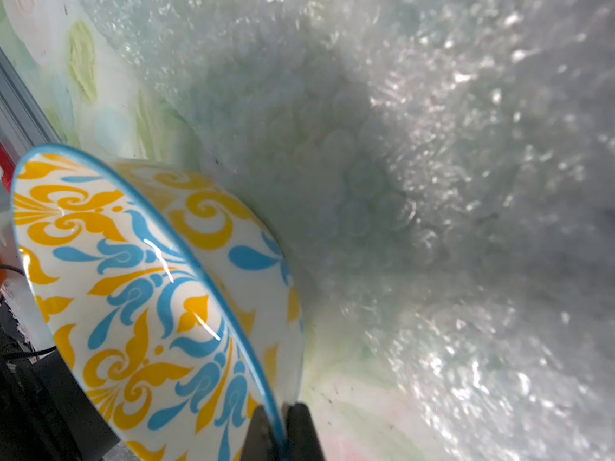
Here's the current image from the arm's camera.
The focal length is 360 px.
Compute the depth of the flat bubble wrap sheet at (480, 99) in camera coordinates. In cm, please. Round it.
8
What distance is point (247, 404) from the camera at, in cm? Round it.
15
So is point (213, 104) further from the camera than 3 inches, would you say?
yes
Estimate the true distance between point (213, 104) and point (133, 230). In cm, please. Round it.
7
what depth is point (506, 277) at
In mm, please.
92
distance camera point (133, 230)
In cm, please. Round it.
16
